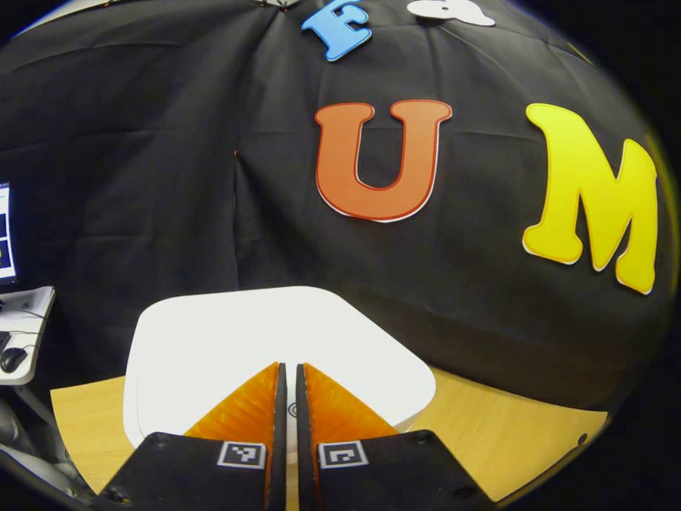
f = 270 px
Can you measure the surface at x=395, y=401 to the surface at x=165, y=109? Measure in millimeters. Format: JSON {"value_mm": 831}
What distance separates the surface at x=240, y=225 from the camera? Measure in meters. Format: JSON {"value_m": 0.692}
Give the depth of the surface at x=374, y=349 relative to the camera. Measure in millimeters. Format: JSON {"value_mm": 202}
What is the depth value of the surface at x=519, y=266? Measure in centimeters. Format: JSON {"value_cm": 34.2}
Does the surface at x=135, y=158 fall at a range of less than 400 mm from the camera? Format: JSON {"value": false}
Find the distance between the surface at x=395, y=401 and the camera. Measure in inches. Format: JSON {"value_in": 5.5}
